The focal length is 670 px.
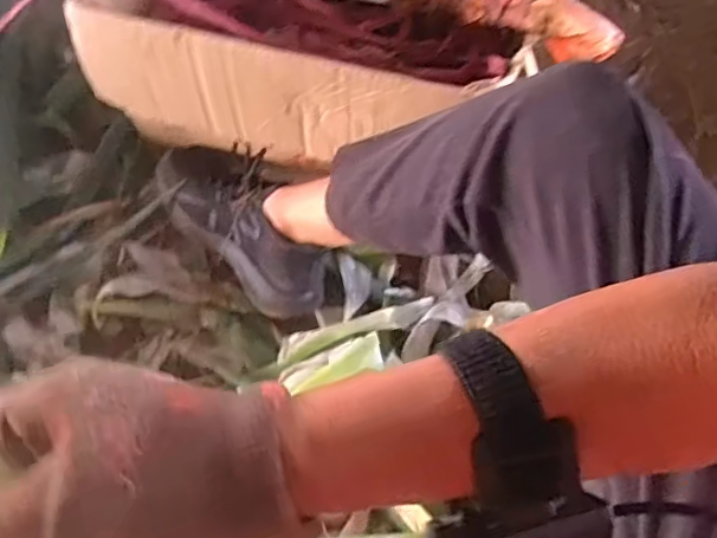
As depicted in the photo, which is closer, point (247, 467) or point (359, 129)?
point (247, 467)

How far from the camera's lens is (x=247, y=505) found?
210mm

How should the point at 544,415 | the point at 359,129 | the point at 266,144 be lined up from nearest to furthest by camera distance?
the point at 544,415, the point at 359,129, the point at 266,144

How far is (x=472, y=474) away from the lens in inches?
9.05

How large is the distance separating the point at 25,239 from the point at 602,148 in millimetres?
674

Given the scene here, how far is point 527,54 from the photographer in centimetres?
60.6

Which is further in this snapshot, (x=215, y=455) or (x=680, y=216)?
(x=680, y=216)

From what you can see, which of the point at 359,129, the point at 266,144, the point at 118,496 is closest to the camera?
the point at 118,496

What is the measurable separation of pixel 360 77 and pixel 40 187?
46.6 cm

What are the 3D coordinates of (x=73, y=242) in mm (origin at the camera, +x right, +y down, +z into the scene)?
(-338, -31, 802)

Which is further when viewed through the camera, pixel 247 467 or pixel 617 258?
pixel 617 258

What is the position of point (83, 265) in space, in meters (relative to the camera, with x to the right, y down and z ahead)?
(-0.321, -0.004, 0.789)

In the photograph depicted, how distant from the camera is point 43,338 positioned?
2.430ft

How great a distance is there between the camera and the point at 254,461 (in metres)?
0.21

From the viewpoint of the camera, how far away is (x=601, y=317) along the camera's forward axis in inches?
9.49

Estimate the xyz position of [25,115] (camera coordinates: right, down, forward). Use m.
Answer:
(-0.410, -0.190, 0.827)

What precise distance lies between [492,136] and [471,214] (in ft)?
0.19

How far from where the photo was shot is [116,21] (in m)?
0.59

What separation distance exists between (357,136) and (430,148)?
14.5 centimetres

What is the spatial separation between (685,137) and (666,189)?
53.6cm

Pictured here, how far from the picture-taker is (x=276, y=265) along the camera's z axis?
71.8 cm

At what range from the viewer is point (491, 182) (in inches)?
17.61

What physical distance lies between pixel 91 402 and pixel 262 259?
0.51 m
